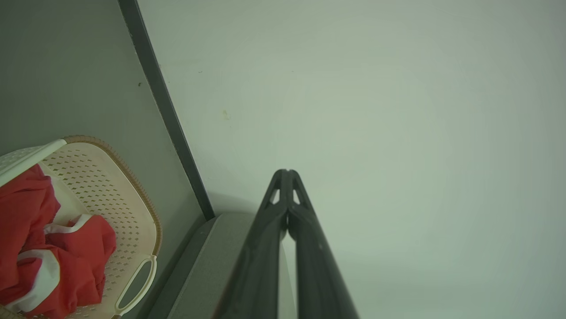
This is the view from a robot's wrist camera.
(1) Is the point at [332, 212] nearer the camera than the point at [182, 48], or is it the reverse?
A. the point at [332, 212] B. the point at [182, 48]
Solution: B
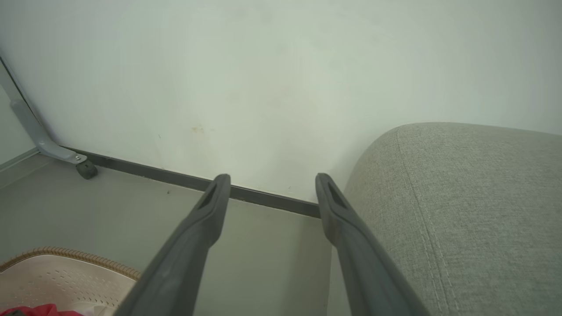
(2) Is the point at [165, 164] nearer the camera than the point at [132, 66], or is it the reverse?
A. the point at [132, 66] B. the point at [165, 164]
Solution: A
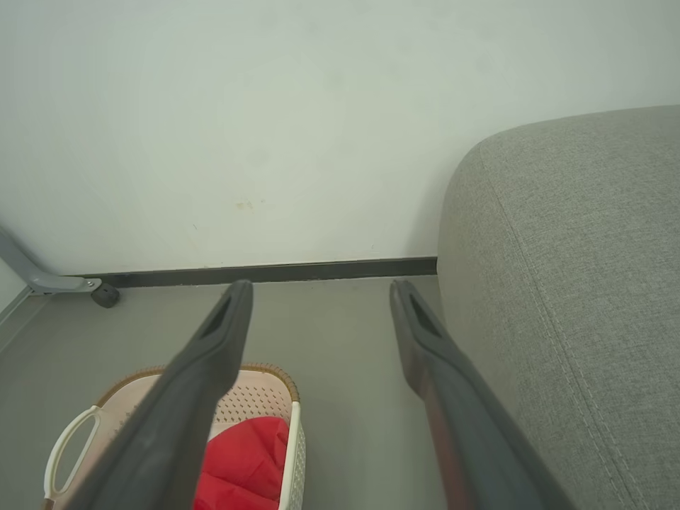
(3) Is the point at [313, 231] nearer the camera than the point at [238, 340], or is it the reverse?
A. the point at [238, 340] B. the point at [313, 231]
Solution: A
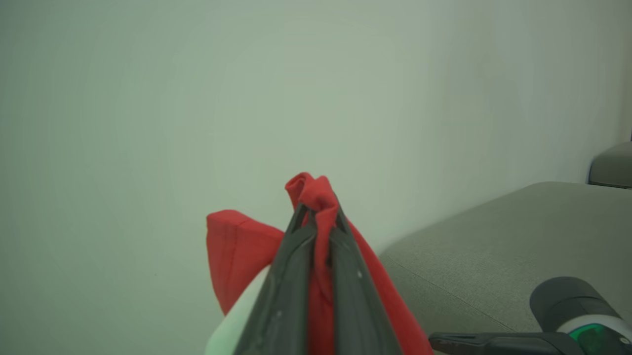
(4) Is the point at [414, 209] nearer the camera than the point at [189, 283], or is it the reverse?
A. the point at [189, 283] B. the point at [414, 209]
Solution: A
